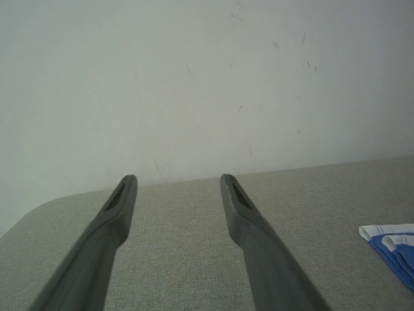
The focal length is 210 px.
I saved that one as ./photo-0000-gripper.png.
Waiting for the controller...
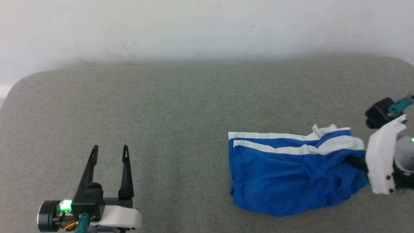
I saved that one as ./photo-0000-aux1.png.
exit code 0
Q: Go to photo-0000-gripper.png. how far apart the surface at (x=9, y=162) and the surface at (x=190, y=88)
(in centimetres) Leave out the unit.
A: 50.3
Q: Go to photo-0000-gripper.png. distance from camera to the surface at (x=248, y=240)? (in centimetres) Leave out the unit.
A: 7.4
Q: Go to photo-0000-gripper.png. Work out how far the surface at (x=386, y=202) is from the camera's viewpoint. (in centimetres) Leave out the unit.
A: 32.1
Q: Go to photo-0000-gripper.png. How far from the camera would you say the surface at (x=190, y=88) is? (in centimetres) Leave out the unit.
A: 47.2
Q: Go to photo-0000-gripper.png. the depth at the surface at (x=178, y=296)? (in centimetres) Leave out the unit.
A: 22.5
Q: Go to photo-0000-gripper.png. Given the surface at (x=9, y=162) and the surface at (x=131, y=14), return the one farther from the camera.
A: surface at (x=9, y=162)
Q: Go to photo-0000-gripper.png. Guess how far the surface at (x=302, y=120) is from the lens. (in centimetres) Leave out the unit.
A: 54.2
